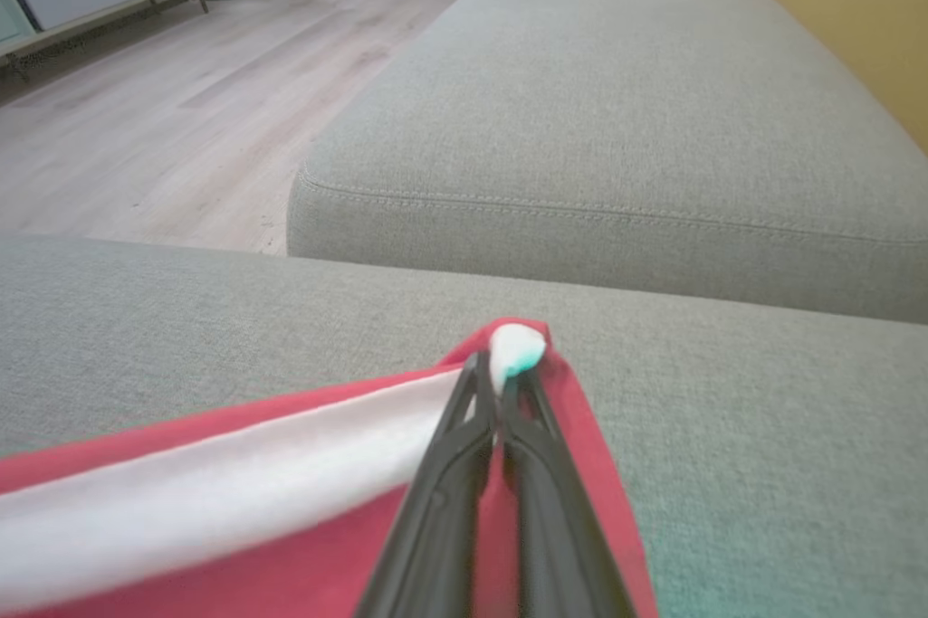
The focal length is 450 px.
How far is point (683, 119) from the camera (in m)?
0.350
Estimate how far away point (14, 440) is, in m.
0.147
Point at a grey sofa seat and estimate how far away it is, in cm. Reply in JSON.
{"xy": [614, 135], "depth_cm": 34.2}
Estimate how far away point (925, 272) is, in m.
0.298
